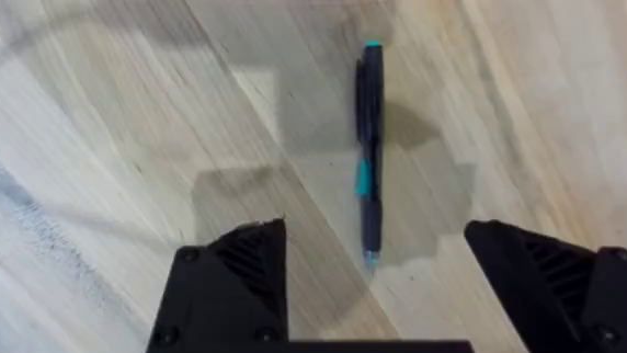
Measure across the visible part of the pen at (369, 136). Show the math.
Physical size ≈ 14.3 cm
Endpoints: (369, 41), (369, 265)
Size in the image = 265 − 41 = 224 px
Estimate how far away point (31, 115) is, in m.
0.222
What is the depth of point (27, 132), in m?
0.224
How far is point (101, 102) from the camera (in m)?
0.225
